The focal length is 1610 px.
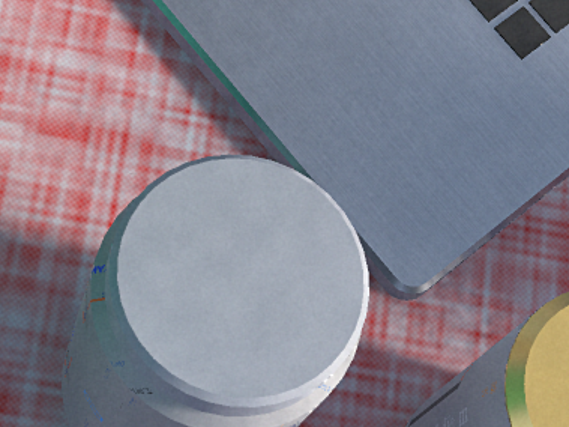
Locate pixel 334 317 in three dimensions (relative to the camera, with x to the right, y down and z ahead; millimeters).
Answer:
(13, 28, 433)

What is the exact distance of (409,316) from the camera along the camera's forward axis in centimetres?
57.4

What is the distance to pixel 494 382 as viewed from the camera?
0.455 metres

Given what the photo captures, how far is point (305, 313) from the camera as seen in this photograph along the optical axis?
431 mm

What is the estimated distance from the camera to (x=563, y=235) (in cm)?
59.8

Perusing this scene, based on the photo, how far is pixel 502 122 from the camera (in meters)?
0.595

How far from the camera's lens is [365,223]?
1.868ft

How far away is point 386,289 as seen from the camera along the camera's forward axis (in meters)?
0.572

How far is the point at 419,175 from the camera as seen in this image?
580 mm

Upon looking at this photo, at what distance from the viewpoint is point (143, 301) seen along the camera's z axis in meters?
0.423
